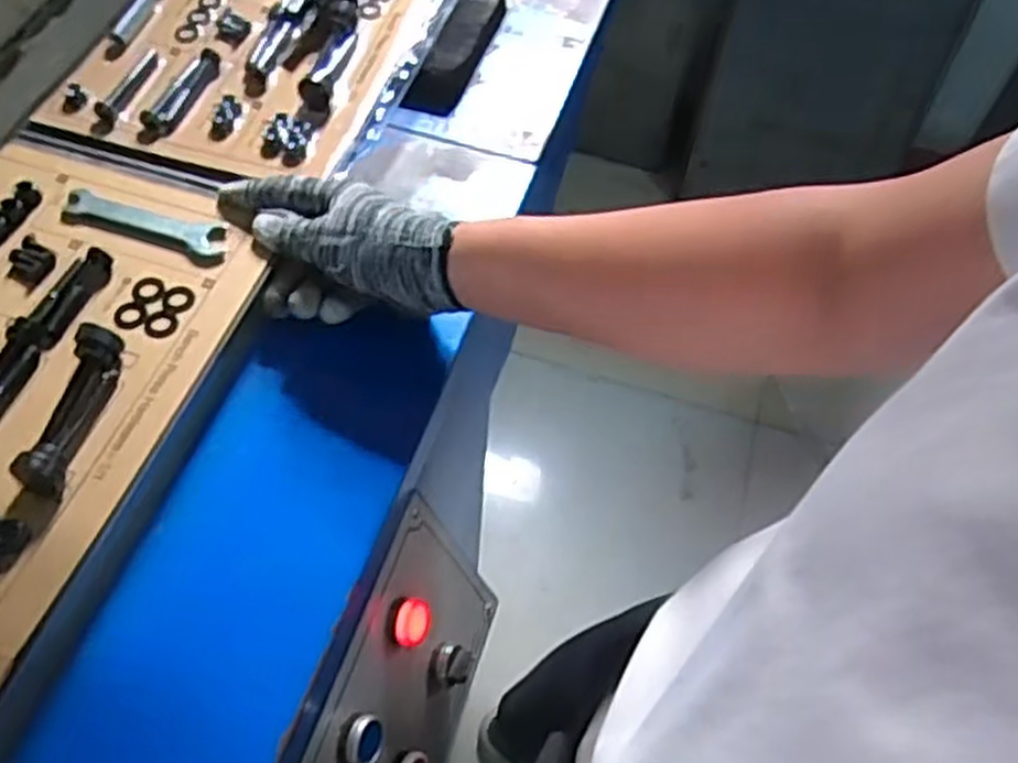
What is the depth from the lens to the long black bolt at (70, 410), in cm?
48.7
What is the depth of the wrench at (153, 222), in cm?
57.9
